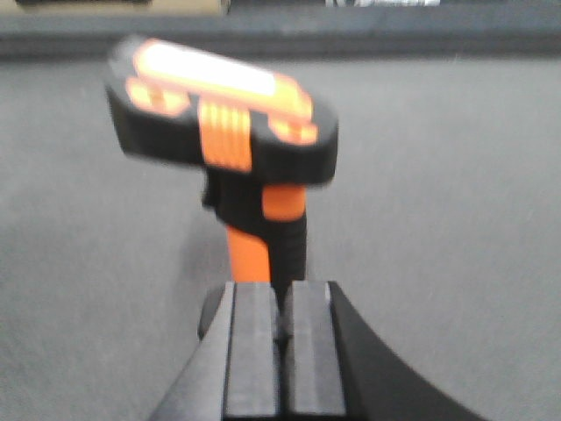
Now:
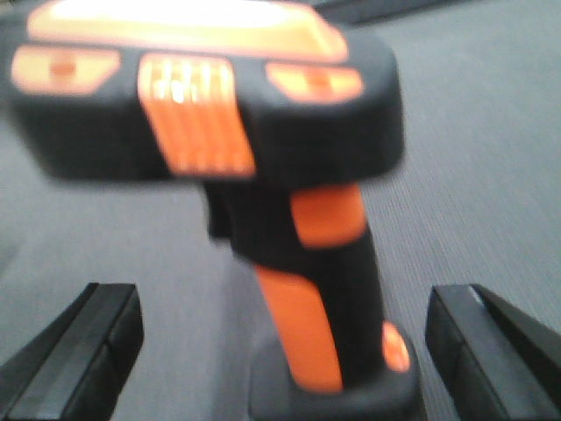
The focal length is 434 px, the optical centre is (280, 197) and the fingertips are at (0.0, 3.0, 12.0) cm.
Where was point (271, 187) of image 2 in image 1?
[257, 180]
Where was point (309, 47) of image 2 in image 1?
[292, 111]
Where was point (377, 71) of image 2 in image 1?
[326, 130]
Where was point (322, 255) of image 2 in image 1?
[274, 225]
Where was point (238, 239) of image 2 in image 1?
[224, 208]
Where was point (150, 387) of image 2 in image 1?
[117, 312]
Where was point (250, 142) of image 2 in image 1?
[252, 155]
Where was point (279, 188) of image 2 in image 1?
[260, 181]
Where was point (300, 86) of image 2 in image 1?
[284, 132]
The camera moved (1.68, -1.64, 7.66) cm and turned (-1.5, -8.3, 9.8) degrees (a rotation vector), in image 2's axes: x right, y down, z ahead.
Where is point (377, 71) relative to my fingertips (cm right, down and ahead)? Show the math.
Same point in image 1: (326, 130)
Lens distortion: too large to triangulate
Estimated depth ~ 10.8 cm
Right of the camera = (x - centre x) * depth / focal length = (377 - 280) * 10.8 / 434 = 2.4 cm
Down from the camera = (y - centre y) * depth / focal length = (71 - 197) * 10.8 / 434 = -3.1 cm
From the fingertips = (right, down, depth) - fingertips = (2.4, -3.1, 10.8) - (0.0, 3.0, 12.0) = (2.4, -6.1, -1.2) cm
Between the fingers? no
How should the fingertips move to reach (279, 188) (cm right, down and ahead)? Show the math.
Same point in image 1: (260, 181)
Lens distortion: small
Corrected for the turn = (260, 181) rotated by (1.5, 8.3, -9.8) degrees = (319, 168)
Shift in x = 319 - 279 = 40 px
Pixels from centre = 319 - 280 = 39 px
Depth = (focal length * move right - pixels from centre * move ahead) / shift = (434 * 1.68 - 39 * 7.66) / 40 = (729.12 - 298.74) / 40 = 430.38 / 40 = 10.8 cm
Right of the camera = (x - centre x) * depth / focal length = (279 - 280) * 10.8 / 434 = 0.0 cm
Down from the camera = (y - centre y) * depth / focal length = (188 - 197) * 10.8 / 434 = -0.2 cm
From the fingertips = (right, down, depth) - fingertips = (0.0, -0.2, 10.8) - (0.0, 3.0, 12.0) = (0.0, -3.2, -1.2) cm
Between the fingers? no
